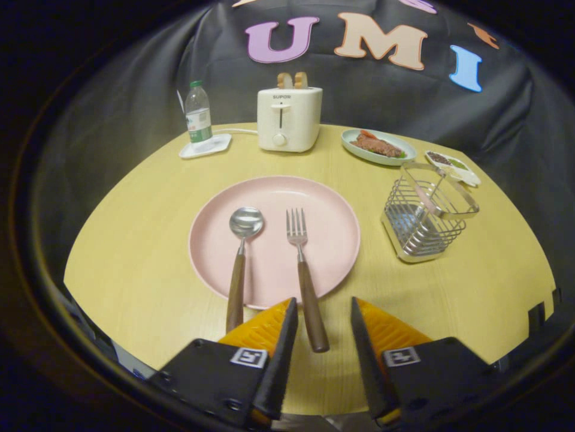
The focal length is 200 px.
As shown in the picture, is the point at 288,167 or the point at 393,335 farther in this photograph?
the point at 288,167

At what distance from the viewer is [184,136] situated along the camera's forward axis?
1.933 ft

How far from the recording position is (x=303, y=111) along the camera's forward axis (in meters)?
0.34

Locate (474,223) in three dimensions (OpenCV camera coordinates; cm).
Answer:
(36.2, 1.2, 25.6)

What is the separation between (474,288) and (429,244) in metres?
0.12

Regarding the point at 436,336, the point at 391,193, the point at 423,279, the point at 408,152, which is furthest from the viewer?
the point at 408,152

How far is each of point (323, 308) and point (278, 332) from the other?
0.10m

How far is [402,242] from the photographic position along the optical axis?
0.671 ft

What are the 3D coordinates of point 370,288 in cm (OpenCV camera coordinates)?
(8.9, 9.3, 18.9)

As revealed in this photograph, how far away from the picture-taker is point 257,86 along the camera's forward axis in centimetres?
59.7

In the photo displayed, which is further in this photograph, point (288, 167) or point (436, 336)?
point (288, 167)

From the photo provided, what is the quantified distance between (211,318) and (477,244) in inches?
16.37

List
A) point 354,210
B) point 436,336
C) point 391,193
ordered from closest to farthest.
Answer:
1. point 436,336
2. point 391,193
3. point 354,210

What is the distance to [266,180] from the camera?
302 mm

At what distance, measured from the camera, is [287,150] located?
41.3 centimetres

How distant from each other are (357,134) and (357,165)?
7.05 inches

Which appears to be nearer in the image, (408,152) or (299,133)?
(299,133)

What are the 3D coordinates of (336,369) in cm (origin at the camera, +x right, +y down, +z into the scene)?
(3.4, 16.1, 12.2)

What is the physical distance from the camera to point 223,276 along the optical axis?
0.660 ft

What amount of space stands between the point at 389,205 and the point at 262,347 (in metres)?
0.24

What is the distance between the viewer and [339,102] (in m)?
0.60

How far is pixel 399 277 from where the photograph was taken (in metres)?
0.20

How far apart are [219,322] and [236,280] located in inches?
2.43
